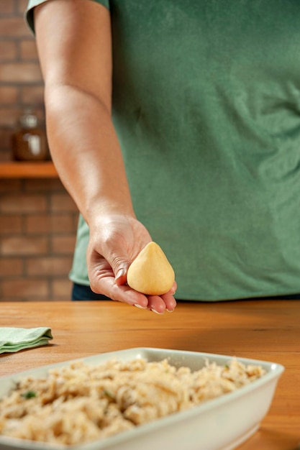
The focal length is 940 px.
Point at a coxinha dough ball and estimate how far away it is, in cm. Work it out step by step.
Location: (151, 272)
Opposite edges: (150, 242), (152, 295)
Size in the image = √((152 − 150)² + (295 − 242)²) = 53 px
True size ≈ 6.8 cm
Distance from the camera = focal length × true size / size in the image = 940 × 6.8 / 53 = 120.6 cm
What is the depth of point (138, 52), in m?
1.560
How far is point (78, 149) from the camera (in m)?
1.459
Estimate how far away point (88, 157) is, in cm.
144.2
